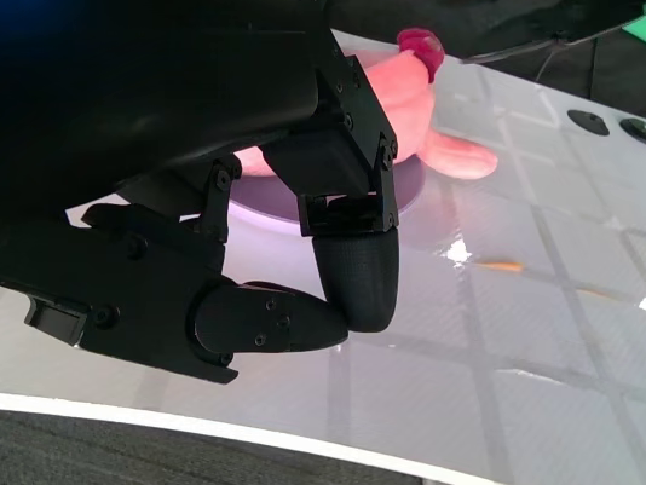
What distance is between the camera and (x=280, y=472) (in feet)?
2.903

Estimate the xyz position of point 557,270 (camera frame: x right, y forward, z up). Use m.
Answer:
(0.181, 0.369, -0.021)

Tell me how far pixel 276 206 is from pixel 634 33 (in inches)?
35.81

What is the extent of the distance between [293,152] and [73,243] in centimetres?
5.6

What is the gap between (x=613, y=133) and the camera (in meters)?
0.615

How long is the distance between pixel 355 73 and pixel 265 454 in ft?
2.972

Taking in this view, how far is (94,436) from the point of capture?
83.6 centimetres

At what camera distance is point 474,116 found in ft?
1.720

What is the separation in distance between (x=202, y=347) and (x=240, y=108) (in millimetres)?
53

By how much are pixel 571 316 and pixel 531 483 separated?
0.142 metres

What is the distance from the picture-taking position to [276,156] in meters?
0.121

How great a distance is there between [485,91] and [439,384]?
43.9cm

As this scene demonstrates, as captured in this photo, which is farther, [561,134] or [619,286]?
[561,134]

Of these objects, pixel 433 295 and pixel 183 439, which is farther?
pixel 183 439

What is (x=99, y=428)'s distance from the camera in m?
0.847

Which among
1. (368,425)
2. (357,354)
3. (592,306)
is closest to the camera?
(368,425)

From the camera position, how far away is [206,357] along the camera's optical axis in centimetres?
10.6

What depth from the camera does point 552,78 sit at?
3.139 feet

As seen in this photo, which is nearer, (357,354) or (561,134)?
(357,354)

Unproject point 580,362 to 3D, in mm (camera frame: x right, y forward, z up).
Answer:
(165, 304, -77)

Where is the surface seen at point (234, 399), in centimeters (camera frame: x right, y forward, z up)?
(-4.1, 22.2, -7.3)

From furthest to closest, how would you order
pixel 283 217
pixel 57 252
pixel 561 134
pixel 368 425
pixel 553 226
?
pixel 561 134, pixel 553 226, pixel 283 217, pixel 368 425, pixel 57 252

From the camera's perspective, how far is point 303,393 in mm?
234
